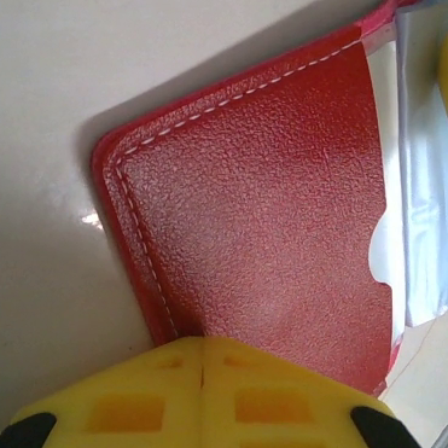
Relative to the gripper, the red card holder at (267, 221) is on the right.
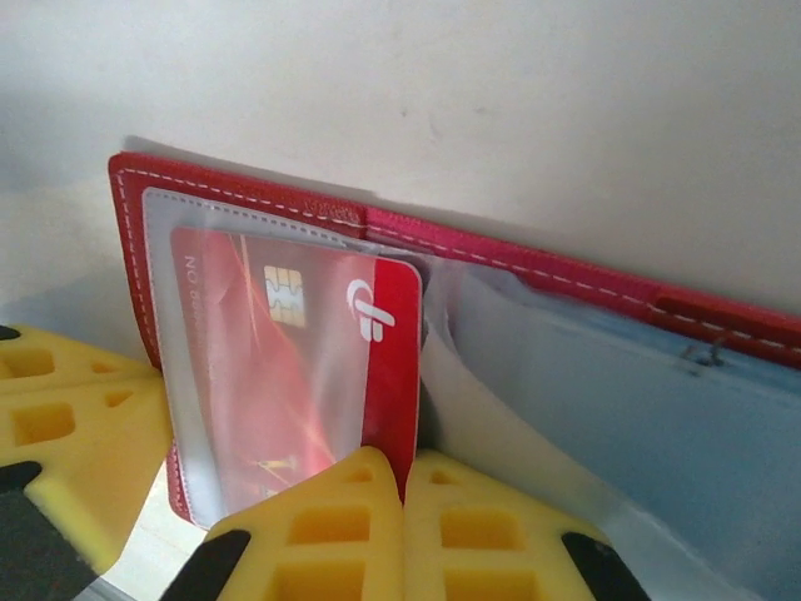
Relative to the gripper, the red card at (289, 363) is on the left.
